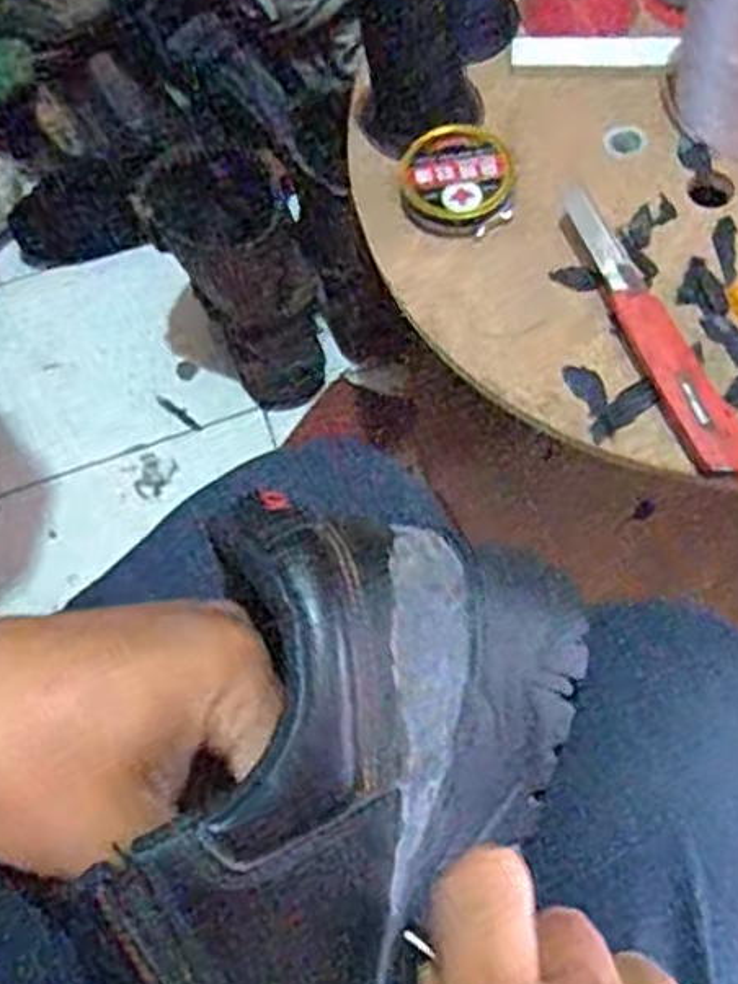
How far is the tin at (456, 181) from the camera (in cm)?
62.7
